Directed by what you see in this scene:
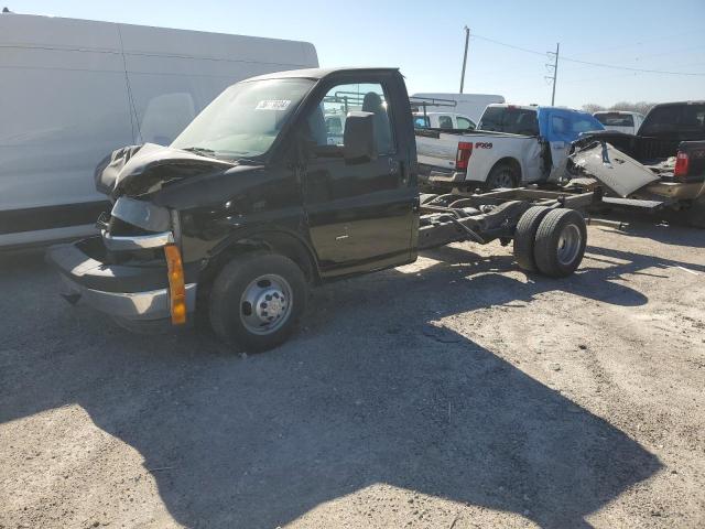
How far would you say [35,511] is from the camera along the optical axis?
108 inches

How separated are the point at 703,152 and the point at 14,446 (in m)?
9.85

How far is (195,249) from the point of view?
13.0 feet

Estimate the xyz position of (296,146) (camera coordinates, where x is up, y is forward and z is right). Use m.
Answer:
(0.94, 4.41, -0.44)

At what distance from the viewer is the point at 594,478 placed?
9.78ft

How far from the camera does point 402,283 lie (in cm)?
634

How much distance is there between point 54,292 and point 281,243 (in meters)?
3.08

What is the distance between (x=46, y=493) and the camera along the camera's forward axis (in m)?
2.88

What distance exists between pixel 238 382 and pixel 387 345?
127cm

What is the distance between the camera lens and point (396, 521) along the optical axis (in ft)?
8.74

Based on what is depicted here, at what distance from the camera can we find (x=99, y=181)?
188 inches

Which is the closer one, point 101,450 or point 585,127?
point 101,450

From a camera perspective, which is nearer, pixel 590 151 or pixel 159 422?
pixel 159 422

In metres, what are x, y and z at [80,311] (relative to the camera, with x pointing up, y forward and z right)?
(-0.45, 5.40, -2.63)

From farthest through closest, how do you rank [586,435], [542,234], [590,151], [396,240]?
[590,151] > [542,234] > [396,240] > [586,435]

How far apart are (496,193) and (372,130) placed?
3.69 m

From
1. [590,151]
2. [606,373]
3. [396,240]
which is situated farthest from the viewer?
[590,151]

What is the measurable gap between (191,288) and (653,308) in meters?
4.52

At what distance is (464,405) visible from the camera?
12.2 ft

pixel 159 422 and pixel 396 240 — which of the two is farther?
pixel 396 240

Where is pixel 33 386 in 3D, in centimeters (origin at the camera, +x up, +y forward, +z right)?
(-87, 398, -228)

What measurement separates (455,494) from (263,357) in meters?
1.98

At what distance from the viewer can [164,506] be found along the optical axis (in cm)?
279
